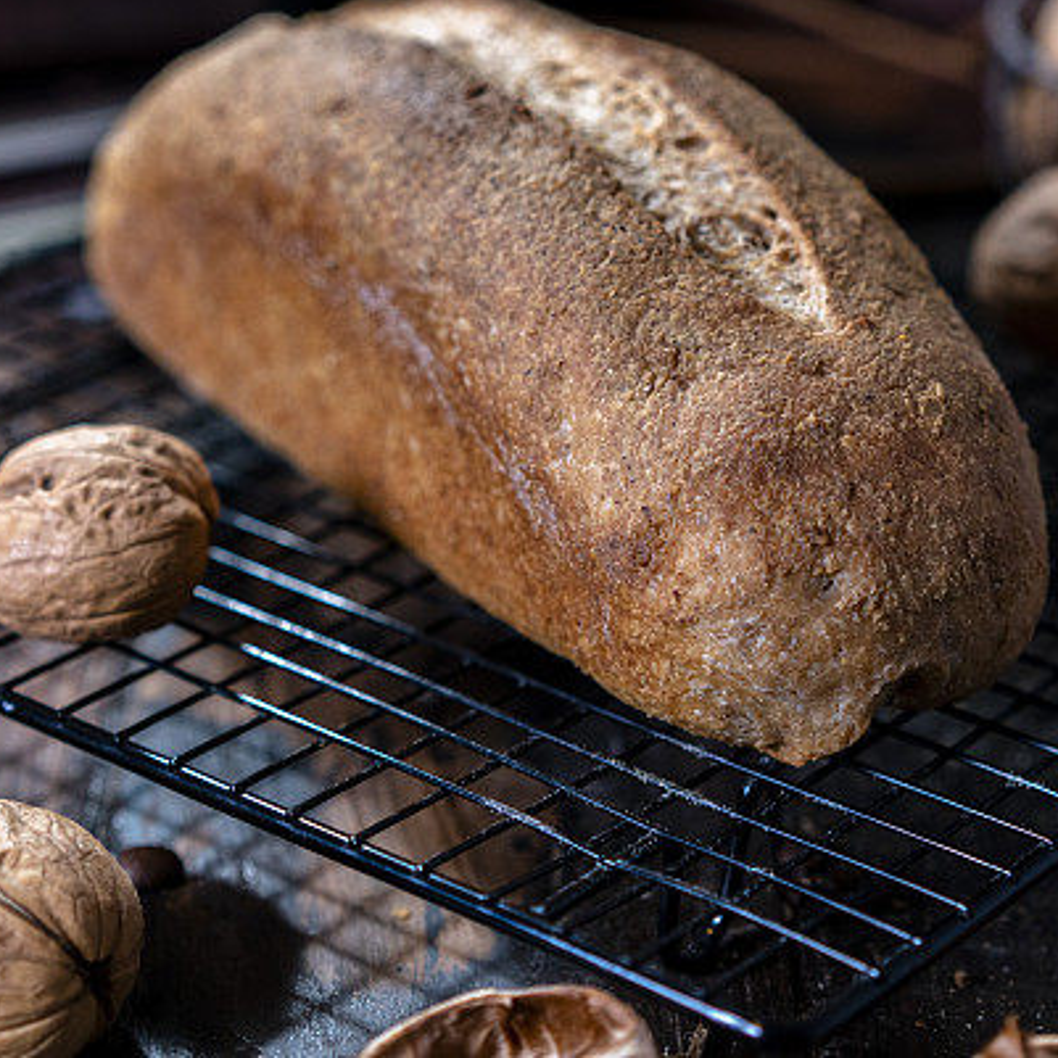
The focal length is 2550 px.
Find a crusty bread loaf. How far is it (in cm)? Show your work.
Pixel: (589, 352)
Opposite edges: (154, 83), (1025, 629)
Apparent size = sqrt((1025 - 154)**2 + (629 - 83)**2) = 1028 px
Physical size ~ 16.1 cm
Distance from the camera = focal length * physical size / apparent size = 2550 * 16.1 / 1028 = 39.9 cm
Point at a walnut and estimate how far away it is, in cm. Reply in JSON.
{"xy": [91, 534], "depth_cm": 38.3}
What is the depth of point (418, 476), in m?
0.419
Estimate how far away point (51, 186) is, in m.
0.600
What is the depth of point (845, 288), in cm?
39.2
